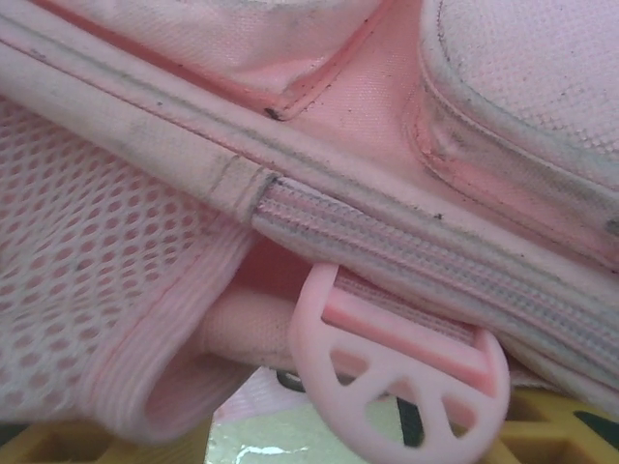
the spot at pixel (x=368, y=322) z-depth (cm) ... 6.3
the spot at pixel (x=439, y=354) depth from viewpoint (cm) ... 6.2
lens-to-spot at pixel (x=239, y=441) distance (cm) ... 17.0
depth reading for the spot at pixel (x=226, y=422) (cm) ... 17.2
the spot at pixel (x=239, y=441) to the spot at pixel (x=439, y=354) straight line (cm) ... 14.2
distance from camera to the spot at pixel (x=584, y=412) (cm) ... 6.3
the spot at pixel (x=288, y=422) distance from viewpoint (cm) ... 16.9
